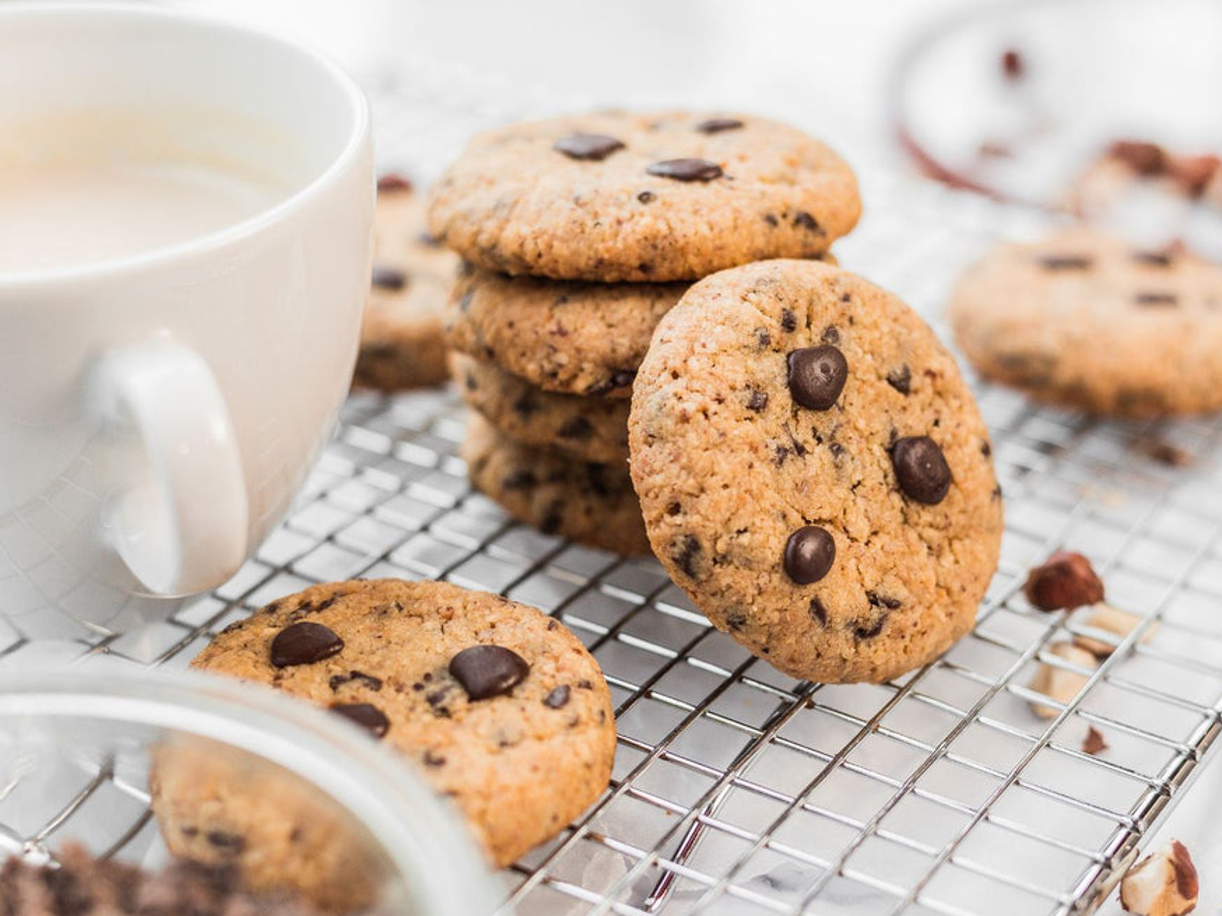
Measure the width of the cup handle from the image. Roughly is fine.
0.02 meters
Tell me how long the stack of cookies is, end to end. Roughly is fine.
0.07 meters
Measure the cookie with chocolate chips located at x=415, y=704 for me, longest side. Roughly is fine.
0.06 meters
distance camera the stack of cookies
Roughly is fine.
0.40 meters
Please compute the straight-line distance between the stack of cookies located at x=604, y=284 and the cup handle located at x=181, y=476. Roughly is fine.
0.08 meters
